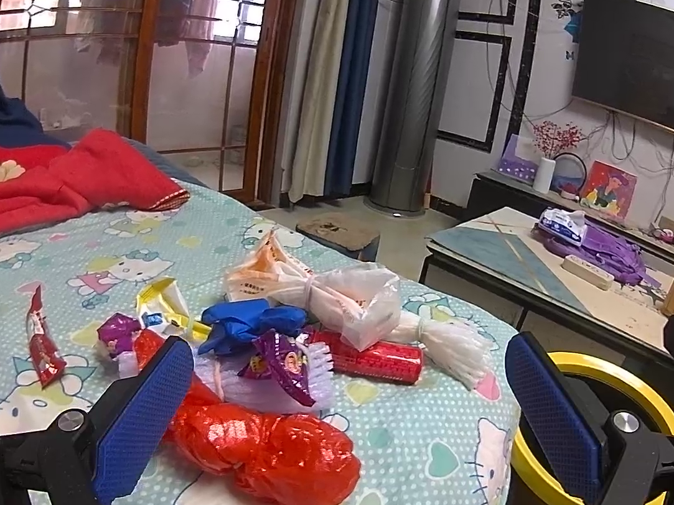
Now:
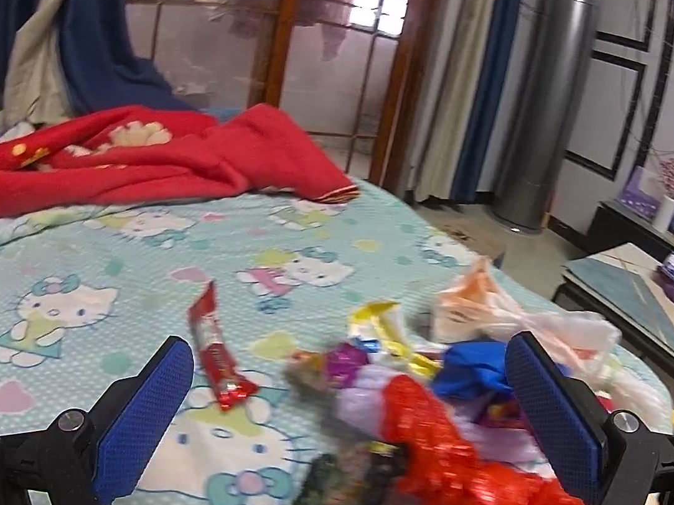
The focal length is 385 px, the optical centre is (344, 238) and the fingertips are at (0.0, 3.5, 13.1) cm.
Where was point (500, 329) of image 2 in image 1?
[289, 294]
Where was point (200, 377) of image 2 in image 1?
[28, 363]
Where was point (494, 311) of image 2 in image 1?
[280, 277]
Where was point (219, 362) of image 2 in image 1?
[40, 348]
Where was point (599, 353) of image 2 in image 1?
[375, 299]
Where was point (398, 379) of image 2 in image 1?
[142, 334]
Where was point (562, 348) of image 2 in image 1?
[341, 301]
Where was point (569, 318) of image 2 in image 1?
[349, 272]
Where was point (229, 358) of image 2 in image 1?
[49, 345]
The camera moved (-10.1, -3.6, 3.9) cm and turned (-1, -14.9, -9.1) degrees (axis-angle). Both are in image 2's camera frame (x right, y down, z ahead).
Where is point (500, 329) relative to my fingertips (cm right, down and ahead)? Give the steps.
Match in image 1: (289, 294)
Lens distortion: too large to triangulate
Depth by eye ≈ 30.1 cm
Right of the camera ≈ 13.3 cm
Down from the camera ≈ 7.8 cm
Offset = (right, down, depth) - fingertips = (13.3, 7.8, 30.1) - (0.0, 3.5, 13.1) = (13.3, 4.3, 17.0) cm
Between the fingers? no
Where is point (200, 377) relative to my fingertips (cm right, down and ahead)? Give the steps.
Match in image 1: (28, 363)
Lens distortion: too large to triangulate
Depth by eye ≈ 24.0 cm
Right of the camera ≈ -9.9 cm
Down from the camera ≈ 9.6 cm
Offset = (right, down, depth) - fingertips = (-9.9, 9.6, 24.0) - (0.0, 3.5, 13.1) = (-9.9, 6.1, 10.9) cm
Between the fingers? no
